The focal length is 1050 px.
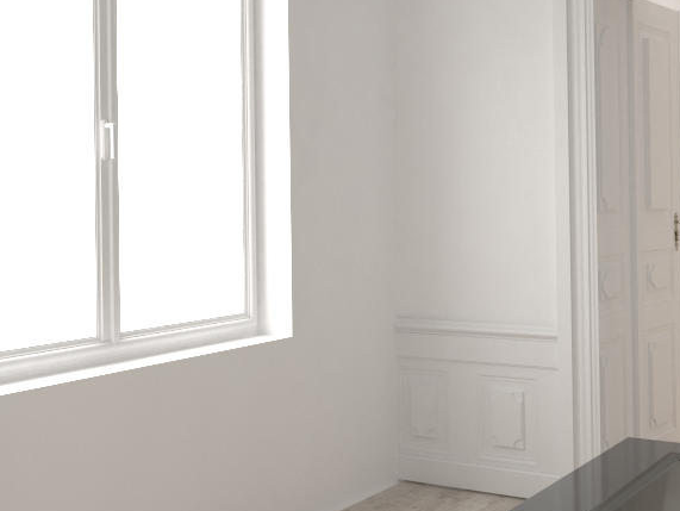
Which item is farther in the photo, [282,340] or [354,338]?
[354,338]

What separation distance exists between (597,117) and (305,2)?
1.45 m

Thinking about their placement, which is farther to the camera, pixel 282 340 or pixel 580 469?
pixel 282 340

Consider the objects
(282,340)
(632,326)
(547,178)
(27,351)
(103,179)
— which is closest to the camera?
(27,351)

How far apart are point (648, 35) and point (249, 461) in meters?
2.94

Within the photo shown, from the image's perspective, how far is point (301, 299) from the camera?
4630mm

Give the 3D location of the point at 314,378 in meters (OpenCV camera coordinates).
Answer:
(-0.11, 0.54, 4.73)

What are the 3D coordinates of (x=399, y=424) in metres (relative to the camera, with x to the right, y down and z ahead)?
(0.30, 0.84, 5.34)

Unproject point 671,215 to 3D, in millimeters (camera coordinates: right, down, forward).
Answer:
(1769, -216, 5570)

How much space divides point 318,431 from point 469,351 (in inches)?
33.5

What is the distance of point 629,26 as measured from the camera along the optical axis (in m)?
5.16

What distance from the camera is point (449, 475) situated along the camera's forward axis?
5177 millimetres

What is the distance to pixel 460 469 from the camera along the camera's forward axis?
5142mm

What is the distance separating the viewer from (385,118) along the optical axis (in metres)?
5.18

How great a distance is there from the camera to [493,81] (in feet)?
16.2

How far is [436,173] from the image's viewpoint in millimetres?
5153

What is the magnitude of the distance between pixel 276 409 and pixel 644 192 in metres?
2.21

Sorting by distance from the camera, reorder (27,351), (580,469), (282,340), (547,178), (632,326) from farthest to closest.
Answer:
(632,326) → (547,178) → (282,340) → (27,351) → (580,469)

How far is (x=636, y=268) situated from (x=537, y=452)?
1053 mm

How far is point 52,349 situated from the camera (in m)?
3.71

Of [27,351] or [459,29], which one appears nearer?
[27,351]

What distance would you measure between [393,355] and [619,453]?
123 inches

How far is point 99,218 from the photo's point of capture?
12.7 feet
